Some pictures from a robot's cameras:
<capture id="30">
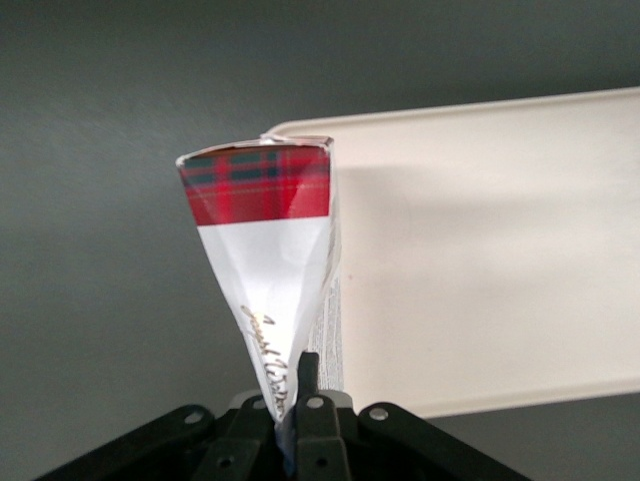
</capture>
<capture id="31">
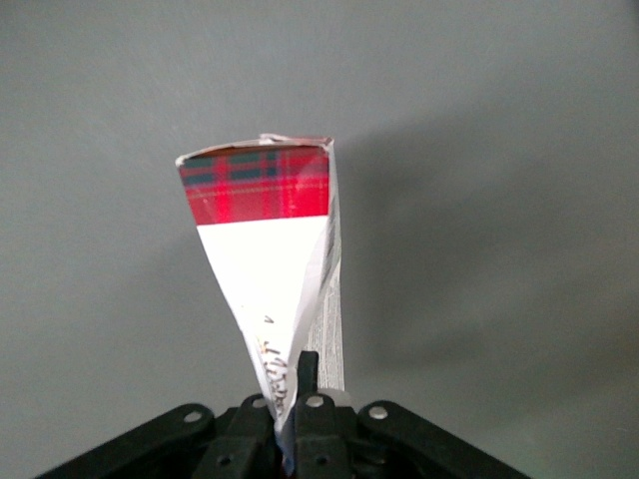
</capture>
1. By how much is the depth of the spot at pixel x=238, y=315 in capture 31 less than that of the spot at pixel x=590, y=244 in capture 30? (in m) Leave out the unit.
0.212
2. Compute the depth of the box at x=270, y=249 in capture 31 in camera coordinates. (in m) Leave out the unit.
0.121
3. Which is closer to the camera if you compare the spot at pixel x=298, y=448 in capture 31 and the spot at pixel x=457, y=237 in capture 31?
spot at pixel x=298, y=448 in capture 31
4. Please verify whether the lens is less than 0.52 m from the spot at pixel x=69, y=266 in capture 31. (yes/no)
yes
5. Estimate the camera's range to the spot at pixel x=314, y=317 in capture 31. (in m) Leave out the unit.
0.125
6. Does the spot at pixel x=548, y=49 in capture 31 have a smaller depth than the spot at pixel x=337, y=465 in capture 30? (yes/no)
no
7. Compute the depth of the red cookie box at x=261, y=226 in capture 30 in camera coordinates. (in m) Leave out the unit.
0.121
